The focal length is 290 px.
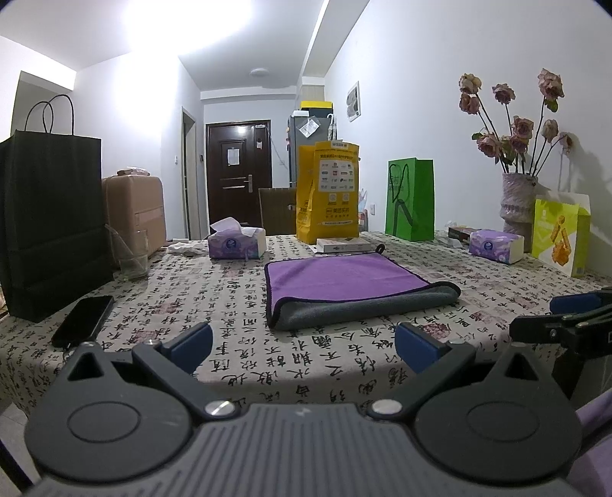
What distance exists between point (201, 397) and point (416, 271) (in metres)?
0.58

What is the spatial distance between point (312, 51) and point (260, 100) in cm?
200.0

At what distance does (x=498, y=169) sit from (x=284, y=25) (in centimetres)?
282.8

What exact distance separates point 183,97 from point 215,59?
694 millimetres

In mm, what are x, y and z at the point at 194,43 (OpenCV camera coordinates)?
(-1325, -2528, 2507)

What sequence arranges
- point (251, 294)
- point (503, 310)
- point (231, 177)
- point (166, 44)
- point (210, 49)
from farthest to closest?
1. point (231, 177)
2. point (210, 49)
3. point (166, 44)
4. point (251, 294)
5. point (503, 310)

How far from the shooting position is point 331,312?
36.9cm

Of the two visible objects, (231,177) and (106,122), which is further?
(231,177)

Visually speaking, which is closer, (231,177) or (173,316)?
(173,316)

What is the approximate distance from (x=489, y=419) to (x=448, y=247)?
0.84 metres

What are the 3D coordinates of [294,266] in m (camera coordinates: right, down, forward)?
(-0.023, 0.023, 0.597)

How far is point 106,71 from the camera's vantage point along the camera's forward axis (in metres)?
2.25

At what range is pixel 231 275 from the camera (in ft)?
1.89

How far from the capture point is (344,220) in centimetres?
86.3

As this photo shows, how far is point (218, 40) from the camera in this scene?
8.356 feet

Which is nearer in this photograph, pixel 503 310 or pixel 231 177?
pixel 503 310

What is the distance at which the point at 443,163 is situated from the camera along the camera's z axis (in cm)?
127.3

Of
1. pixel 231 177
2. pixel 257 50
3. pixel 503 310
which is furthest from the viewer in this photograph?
pixel 231 177

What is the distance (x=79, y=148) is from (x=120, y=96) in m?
3.03

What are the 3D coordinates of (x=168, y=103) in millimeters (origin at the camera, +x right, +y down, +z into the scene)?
(-1624, -1804, 2769)

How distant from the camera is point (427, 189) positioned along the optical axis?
0.85m

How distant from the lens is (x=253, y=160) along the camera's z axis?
4.87 m

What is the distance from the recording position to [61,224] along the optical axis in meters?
0.38
